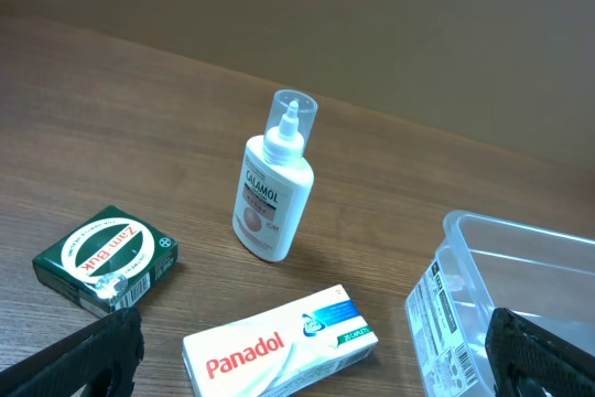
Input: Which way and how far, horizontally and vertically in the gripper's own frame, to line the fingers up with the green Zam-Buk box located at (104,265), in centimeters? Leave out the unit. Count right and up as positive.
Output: [-13.9, -6.8]
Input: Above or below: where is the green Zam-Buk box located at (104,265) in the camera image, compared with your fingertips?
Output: above
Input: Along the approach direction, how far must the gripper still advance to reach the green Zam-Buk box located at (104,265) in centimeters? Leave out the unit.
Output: 11.8
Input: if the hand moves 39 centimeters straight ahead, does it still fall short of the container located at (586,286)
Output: no
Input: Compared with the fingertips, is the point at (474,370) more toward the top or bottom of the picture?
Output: bottom
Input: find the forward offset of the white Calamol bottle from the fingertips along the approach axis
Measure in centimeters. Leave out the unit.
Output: 16.1
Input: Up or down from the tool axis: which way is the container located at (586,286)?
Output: down
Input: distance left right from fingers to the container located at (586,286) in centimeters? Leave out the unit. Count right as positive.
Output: 22.9
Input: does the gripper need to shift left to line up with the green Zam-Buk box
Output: yes
